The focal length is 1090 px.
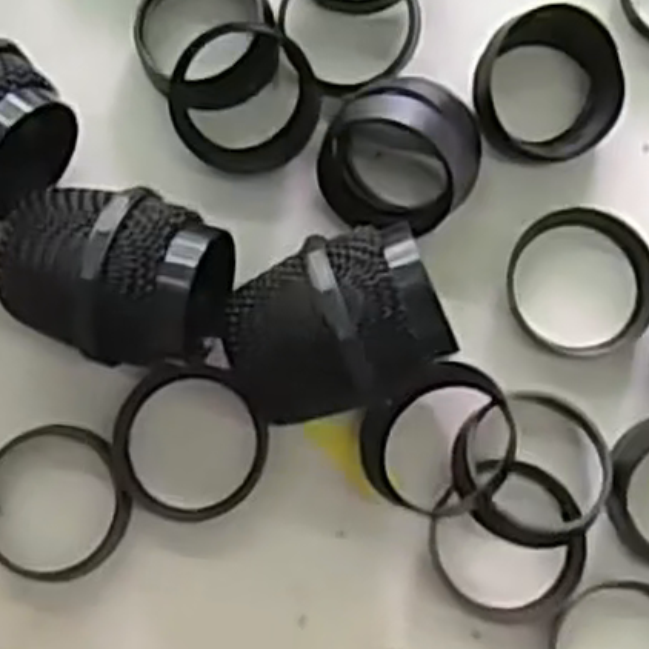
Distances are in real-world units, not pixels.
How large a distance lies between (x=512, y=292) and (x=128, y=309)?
11.9 cm

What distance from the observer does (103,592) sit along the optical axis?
317 millimetres

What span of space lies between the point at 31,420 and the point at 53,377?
1.4 cm

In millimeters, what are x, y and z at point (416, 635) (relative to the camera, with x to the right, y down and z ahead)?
(25, 87, 316)

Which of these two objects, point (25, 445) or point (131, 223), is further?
point (25, 445)

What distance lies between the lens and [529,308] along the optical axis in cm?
33.3

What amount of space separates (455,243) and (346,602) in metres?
0.110

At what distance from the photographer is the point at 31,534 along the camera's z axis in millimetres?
311

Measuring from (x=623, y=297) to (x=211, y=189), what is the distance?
0.425ft

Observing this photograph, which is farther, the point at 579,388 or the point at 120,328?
the point at 579,388

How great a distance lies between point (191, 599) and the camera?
0.318m

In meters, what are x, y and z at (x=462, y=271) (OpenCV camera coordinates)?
(0.042, -0.016, 0.334)

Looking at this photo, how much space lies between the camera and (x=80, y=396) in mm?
323

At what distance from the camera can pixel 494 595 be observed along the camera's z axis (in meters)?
0.318

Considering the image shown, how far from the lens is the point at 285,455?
1.050ft

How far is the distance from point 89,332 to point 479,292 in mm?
119

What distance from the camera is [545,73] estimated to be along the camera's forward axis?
34.1 cm

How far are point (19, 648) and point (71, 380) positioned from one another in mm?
76

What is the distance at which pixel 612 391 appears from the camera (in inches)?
12.98

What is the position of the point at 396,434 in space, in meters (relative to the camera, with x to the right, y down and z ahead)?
(0.021, 0.032, 0.323)

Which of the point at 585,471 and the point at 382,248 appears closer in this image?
the point at 382,248
